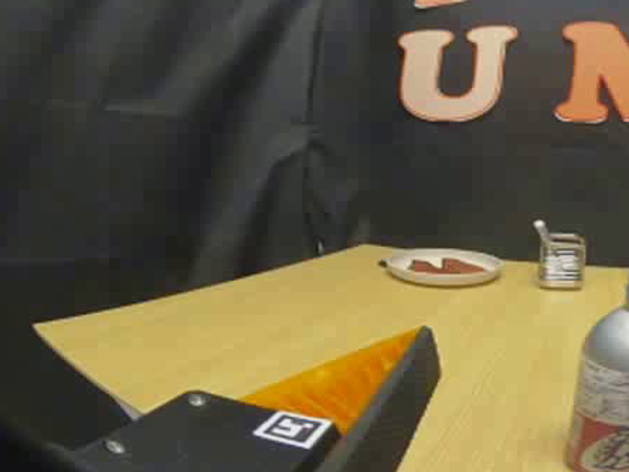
1. What depth would a depth sensor at the camera report for the surface at (383, 166)?
1. 1491 mm
2. 960 mm
3. 2316 mm
2
2. Can you tell how far the surface at (374, 169) is from the camera?
1. 974 mm
2. 1603 mm
1
3. Along the viewing direction, how far away is the surface at (149, 51)?
1. 778 mm
2. 2025 mm
3. 1255 mm
4. 3267 mm
1
4. checking depth order, the surface at (534, 155) or the surface at (522, 451) nearer the camera?
1. the surface at (534, 155)
2. the surface at (522, 451)
2
